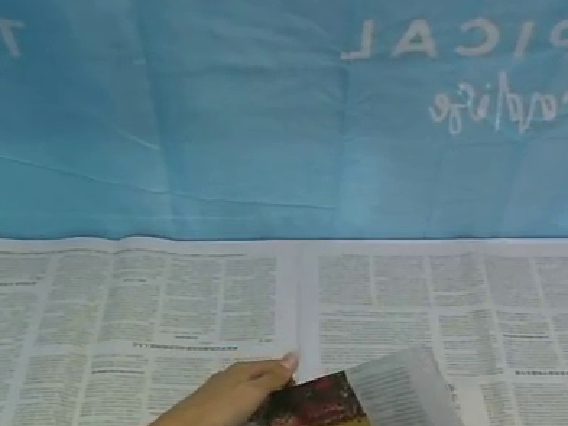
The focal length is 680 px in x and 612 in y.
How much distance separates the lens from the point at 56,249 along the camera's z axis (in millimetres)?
739

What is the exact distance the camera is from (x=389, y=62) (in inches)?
24.50

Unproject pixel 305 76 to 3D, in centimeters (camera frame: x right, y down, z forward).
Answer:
(2.0, -12.8, 62.7)

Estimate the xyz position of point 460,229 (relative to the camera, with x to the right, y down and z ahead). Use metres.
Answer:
(0.199, 0.020, 0.767)

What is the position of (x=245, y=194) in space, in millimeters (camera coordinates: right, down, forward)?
(-38, -19, 715)

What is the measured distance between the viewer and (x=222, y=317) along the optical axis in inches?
26.24

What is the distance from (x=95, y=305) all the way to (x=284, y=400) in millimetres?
221

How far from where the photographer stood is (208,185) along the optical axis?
705 mm

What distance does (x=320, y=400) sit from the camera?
54.5 centimetres

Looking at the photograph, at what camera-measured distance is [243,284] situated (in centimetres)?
69.7

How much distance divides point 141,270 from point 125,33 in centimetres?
25.2

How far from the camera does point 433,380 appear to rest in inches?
18.46

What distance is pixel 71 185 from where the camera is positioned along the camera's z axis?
0.701 meters

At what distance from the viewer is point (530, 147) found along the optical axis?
2.264ft

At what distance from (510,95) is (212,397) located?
1.338 feet
